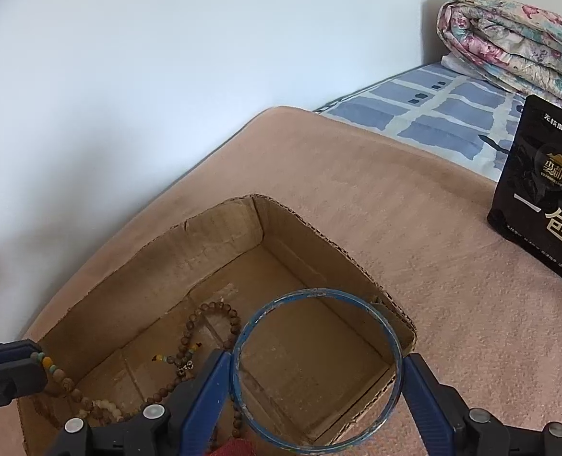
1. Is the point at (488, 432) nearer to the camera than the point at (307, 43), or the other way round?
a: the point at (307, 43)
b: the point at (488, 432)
b
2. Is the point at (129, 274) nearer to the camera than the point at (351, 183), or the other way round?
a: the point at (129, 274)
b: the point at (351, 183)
a
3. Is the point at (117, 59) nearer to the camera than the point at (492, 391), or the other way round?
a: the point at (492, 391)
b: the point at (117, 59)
a
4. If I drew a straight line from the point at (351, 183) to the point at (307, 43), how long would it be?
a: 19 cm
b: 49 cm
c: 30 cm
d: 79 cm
c
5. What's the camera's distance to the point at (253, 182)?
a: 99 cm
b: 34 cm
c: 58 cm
b
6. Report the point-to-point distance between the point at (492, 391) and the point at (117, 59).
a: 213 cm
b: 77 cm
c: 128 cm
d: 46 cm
d
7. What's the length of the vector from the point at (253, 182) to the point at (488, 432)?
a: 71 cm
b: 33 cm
b
